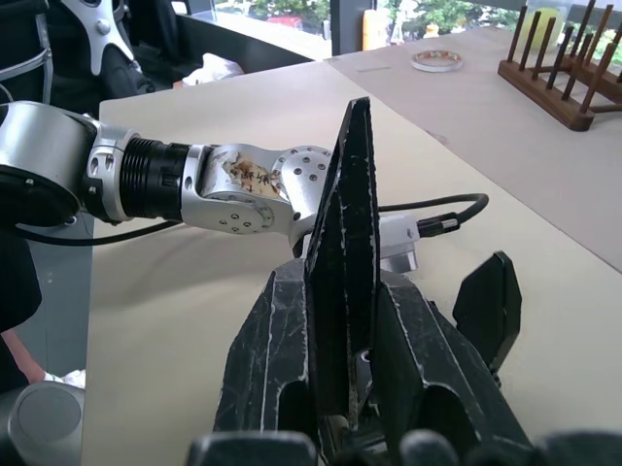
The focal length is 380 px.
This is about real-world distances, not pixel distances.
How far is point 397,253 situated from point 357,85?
42.8cm

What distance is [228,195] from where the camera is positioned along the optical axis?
25.4 centimetres

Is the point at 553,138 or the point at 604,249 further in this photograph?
the point at 553,138

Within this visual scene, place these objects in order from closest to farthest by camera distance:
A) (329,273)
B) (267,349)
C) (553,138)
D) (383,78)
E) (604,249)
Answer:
(267,349) → (329,273) → (604,249) → (553,138) → (383,78)

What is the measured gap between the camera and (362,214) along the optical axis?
0.268 feet

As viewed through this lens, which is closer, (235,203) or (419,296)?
(419,296)

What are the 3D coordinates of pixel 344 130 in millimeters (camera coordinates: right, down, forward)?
(6, -22, 86)

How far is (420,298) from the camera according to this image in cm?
7.5

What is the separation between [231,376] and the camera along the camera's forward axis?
59 mm

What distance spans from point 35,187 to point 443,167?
0.362m

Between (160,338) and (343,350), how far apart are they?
22.2 centimetres

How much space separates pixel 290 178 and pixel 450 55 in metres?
0.545

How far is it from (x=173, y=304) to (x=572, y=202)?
36.8 cm

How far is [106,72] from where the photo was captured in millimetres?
1373

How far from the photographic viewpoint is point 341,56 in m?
0.696

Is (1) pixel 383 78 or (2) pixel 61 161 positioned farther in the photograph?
(1) pixel 383 78

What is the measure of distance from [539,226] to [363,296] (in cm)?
31.3

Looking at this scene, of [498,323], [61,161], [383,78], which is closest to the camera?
[498,323]

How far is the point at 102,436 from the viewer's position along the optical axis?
21.6 cm

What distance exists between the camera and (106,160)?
249 millimetres

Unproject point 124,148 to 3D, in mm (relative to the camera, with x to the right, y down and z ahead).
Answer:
(-134, -54, 256)

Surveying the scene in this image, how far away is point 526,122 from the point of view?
475 millimetres

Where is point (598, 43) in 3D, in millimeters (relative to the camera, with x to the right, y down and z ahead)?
(405, -267, 545)
